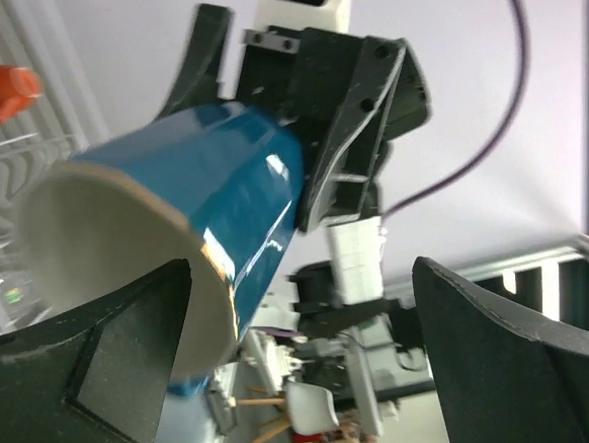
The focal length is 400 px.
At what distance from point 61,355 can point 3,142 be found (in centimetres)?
59.5

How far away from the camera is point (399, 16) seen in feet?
2.19

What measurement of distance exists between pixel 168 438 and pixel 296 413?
2897 mm

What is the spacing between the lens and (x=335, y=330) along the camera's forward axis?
1.830 ft

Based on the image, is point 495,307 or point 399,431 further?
point 399,431

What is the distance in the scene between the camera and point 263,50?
246 millimetres

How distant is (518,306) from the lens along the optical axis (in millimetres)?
94

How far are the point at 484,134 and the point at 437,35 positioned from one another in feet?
0.68

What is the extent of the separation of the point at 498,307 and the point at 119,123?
791 millimetres

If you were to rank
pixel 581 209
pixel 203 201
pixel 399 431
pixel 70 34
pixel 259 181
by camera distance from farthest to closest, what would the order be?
1. pixel 399 431
2. pixel 581 209
3. pixel 70 34
4. pixel 259 181
5. pixel 203 201

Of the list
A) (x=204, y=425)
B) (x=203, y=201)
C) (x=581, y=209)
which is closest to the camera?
(x=203, y=201)

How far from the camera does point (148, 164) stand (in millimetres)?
109

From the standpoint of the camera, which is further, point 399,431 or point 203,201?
point 399,431

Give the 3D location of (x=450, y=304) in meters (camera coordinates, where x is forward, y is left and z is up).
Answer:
(0.110, -0.044, -0.023)

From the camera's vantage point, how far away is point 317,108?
0.23 meters

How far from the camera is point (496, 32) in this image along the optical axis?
0.67 meters

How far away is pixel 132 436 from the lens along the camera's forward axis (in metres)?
0.10

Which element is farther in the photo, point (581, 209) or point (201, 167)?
point (581, 209)

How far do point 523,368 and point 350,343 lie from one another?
1.01m

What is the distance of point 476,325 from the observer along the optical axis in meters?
0.09

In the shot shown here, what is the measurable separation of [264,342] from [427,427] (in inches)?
149.05

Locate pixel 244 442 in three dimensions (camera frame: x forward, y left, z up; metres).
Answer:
(2.905, 0.367, -1.618)

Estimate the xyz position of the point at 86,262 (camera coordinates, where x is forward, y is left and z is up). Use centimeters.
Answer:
(14.3, 7.5, -1.5)
